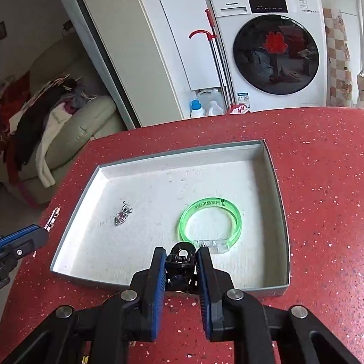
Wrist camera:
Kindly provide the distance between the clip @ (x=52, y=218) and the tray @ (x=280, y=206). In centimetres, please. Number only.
40.1
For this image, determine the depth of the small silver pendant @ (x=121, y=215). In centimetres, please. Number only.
30.7
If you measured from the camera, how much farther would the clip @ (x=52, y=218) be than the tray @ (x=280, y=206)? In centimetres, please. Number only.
16.0
